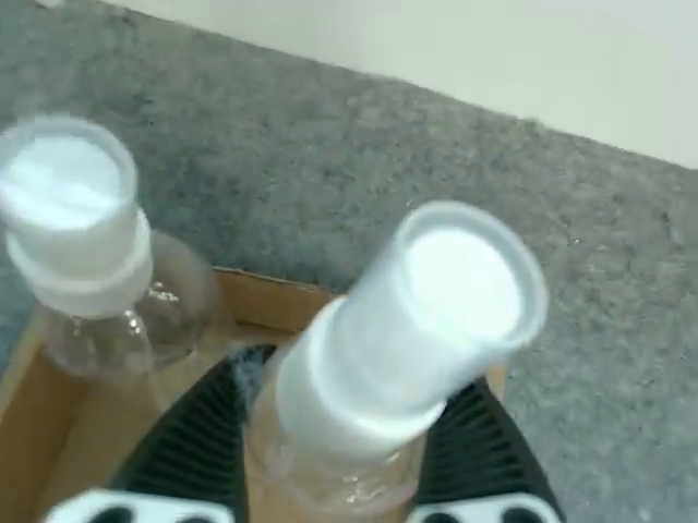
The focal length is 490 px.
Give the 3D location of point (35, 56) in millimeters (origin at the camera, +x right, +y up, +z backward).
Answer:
(-175, 110, -262)

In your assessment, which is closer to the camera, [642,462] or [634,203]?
[642,462]

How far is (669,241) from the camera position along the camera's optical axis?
24.2 cm

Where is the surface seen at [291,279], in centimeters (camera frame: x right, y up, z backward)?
(-3.1, -0.8, -21.8)

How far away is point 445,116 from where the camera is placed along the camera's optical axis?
10.45 inches

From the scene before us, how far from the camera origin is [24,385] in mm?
157

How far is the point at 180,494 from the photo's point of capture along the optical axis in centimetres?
8.0

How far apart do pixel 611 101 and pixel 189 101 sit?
8.46 inches

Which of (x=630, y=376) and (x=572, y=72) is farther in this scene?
(x=572, y=72)

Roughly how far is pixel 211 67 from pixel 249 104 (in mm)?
33

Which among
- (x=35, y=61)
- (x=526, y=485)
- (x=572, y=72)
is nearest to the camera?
(x=526, y=485)

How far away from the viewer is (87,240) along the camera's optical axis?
78 mm

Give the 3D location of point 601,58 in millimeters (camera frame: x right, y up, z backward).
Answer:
(111, 95, -230)

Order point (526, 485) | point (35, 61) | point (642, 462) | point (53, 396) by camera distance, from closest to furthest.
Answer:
point (526, 485) < point (53, 396) < point (642, 462) < point (35, 61)

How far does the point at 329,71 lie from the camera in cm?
27.3

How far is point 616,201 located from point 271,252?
0.573 feet

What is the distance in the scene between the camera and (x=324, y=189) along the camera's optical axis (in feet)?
0.79

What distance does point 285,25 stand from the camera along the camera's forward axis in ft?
0.86

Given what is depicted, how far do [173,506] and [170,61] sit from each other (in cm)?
25.3

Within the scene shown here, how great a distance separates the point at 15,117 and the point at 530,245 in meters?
0.26

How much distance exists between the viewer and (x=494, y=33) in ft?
0.77

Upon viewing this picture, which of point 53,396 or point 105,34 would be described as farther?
point 105,34

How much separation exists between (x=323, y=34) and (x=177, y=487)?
0.788 ft
